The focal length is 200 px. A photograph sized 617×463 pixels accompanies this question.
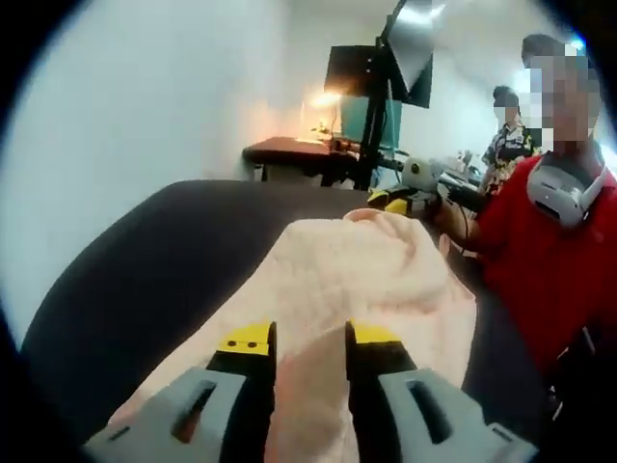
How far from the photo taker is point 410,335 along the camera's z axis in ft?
0.481

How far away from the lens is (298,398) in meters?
0.101

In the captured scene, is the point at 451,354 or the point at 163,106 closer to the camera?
the point at 451,354

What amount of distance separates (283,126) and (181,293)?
1.969m

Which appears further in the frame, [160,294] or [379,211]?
[379,211]

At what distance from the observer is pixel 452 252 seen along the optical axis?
0.298 metres

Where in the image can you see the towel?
[365, 281]

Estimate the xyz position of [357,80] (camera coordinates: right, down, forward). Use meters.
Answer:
(0.223, -0.775, 0.825)

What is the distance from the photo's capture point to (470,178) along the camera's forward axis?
2128 millimetres

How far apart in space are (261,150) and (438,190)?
0.968 metres

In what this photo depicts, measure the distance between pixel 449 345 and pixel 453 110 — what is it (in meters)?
2.991

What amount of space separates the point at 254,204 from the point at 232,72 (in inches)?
28.61

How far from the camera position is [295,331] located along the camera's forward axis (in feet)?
0.487

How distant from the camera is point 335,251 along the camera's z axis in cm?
21.3

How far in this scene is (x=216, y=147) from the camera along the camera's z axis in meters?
0.719

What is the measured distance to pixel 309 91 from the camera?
5.471 feet

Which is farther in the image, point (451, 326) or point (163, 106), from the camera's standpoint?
point (163, 106)

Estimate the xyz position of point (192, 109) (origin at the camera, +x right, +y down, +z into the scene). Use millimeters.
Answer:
(-382, -384, 475)
